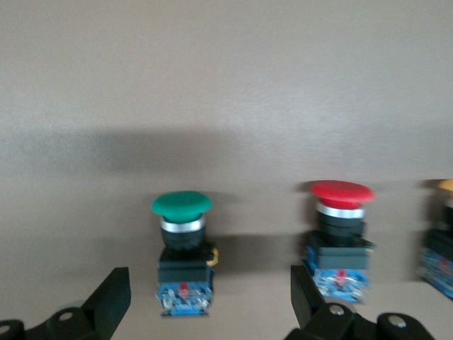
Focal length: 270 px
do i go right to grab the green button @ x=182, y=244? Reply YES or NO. NO
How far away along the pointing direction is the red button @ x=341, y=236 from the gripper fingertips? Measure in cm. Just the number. 1.3
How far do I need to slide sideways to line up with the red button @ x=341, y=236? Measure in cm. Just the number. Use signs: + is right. +8.4
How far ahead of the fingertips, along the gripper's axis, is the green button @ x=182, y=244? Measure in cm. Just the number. 1.4
